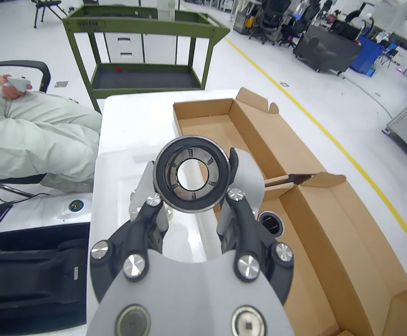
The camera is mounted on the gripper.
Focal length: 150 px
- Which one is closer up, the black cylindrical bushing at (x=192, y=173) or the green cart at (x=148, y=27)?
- The black cylindrical bushing.
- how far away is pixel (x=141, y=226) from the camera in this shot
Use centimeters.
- 7.5 cm.
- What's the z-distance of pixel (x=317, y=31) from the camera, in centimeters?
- 271.5 cm.
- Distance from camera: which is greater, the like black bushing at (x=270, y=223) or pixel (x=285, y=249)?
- The like black bushing at (x=270, y=223).
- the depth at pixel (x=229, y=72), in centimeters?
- 217.3 cm.
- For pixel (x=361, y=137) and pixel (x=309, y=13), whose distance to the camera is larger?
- Pixel (x=309, y=13).
